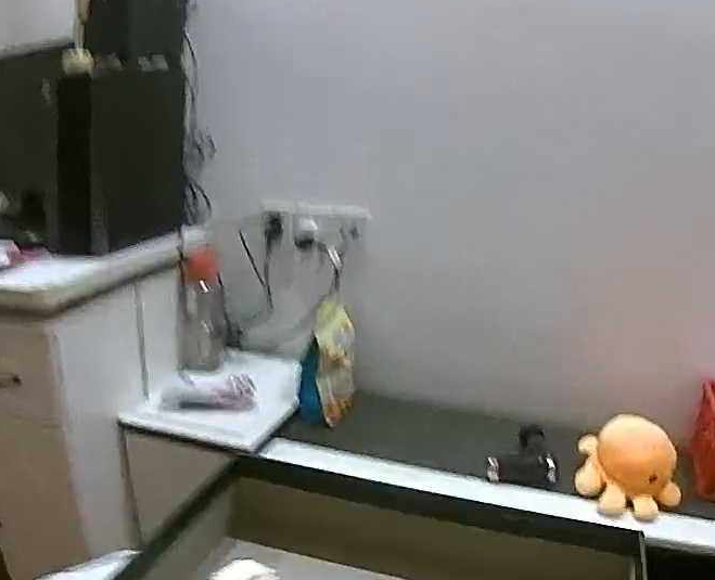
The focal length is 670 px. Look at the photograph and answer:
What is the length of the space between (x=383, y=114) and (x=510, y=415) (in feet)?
2.254

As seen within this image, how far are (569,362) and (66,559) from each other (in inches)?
43.65

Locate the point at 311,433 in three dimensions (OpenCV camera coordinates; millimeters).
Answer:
(-90, 273, 1270)

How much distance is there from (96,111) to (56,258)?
293mm

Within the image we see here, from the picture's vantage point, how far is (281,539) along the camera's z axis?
0.437 metres

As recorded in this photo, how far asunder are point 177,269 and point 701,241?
3.483 ft

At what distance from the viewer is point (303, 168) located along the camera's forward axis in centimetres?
141.8

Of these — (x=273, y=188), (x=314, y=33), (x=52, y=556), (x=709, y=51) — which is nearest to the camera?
(x=709, y=51)

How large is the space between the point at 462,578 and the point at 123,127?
1103mm

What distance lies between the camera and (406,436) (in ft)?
4.178

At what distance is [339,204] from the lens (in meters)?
1.410

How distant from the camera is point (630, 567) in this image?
365 mm

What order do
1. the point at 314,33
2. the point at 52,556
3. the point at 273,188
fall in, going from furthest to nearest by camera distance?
1. the point at 273,188
2. the point at 314,33
3. the point at 52,556

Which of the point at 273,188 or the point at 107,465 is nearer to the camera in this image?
the point at 107,465

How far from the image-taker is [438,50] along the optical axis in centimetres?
127.3

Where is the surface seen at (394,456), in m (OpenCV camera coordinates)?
(0.066, 0.304, 1.194)

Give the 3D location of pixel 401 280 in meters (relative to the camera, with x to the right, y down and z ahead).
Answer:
(0.092, -0.021, 1.403)

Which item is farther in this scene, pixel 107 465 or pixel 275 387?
pixel 275 387

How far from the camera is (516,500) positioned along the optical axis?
1.045 meters

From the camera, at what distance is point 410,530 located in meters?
0.412

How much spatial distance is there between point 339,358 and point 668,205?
0.717m

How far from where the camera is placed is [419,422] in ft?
4.386
